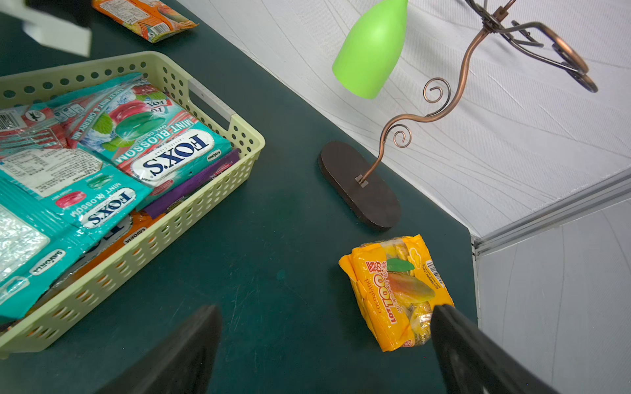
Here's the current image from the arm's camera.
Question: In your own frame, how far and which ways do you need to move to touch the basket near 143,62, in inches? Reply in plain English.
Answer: Roughly 10.2 inches to the left, 4.0 inches up and 11.6 inches forward.

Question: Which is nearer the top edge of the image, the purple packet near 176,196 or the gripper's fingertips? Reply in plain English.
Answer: The purple packet near 176,196 is closer to the top edge than the gripper's fingertips.

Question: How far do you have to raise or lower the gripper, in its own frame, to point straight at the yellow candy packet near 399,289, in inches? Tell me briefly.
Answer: Move the gripper 7.7 inches down.

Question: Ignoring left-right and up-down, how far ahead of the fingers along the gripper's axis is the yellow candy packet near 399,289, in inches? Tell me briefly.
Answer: 7.3 inches or so.

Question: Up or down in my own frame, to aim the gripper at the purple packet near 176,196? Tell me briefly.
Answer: Go down.

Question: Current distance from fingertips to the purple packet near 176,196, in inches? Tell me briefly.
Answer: It's 10.6 inches.

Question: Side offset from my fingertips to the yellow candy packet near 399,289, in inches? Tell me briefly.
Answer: My estimate is 4.6 inches to the right.

